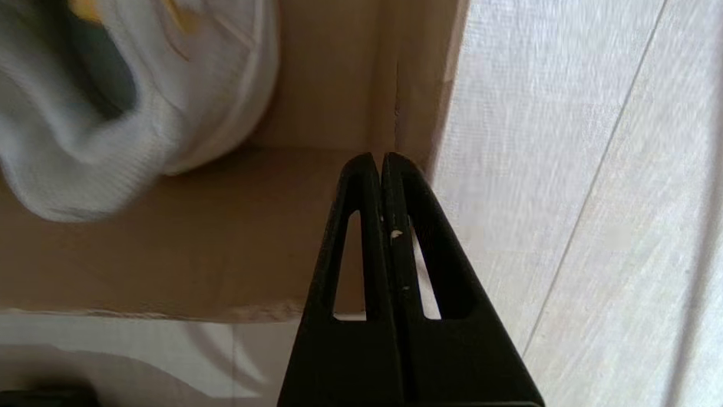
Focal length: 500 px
The 3D distance between the box at (74, 251) and point (625, 110) comes to 25.7 centimetres.
The camera is separated from the box at (74, 251) by 17.4 centimetres.
From where the picture was taken, point (607, 223) is about 28.8 centimetres away.
Point (600, 262) lies at a distance from point (681, 385) of about 14.9 centimetres.
Seen from the camera, point (600, 262) lies at a depth of 30.3 centimetres.
The camera sees point (681, 385) at a depth of 37.2 centimetres.
A straight line from point (607, 223) to point (665, 130) would be 5.9 centimetres long.
